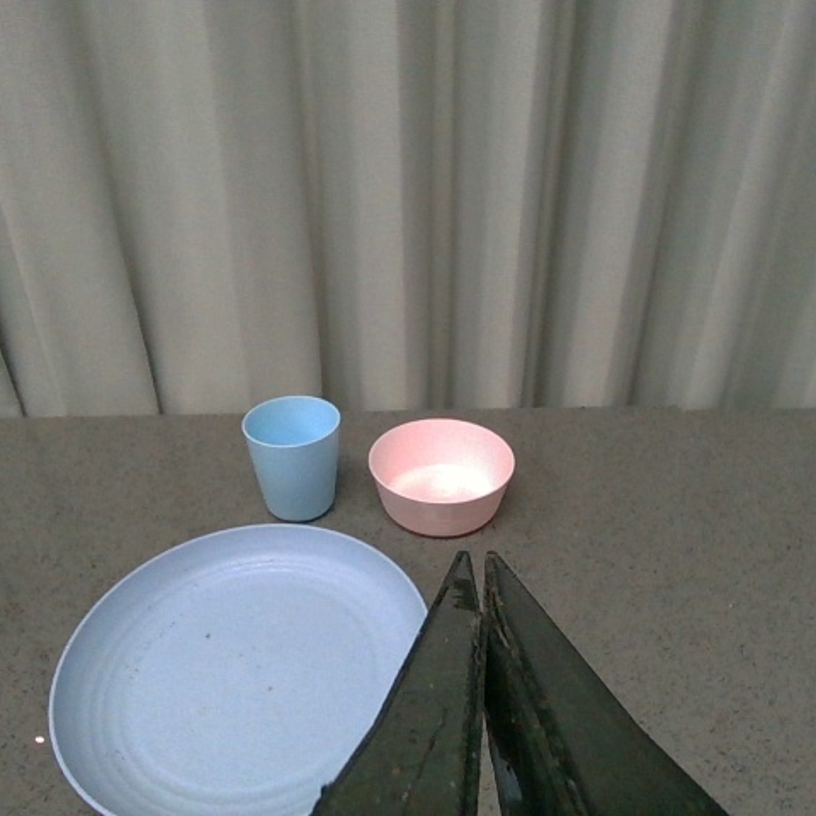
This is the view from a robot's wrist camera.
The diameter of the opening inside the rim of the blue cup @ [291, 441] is 72 mm.
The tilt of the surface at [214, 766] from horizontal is 5 degrees.
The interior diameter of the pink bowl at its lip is 114 mm.
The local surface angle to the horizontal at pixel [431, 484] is 13 degrees.
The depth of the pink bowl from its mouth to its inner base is 42 mm.
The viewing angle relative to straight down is 61 degrees.
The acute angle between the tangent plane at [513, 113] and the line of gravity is 4 degrees.
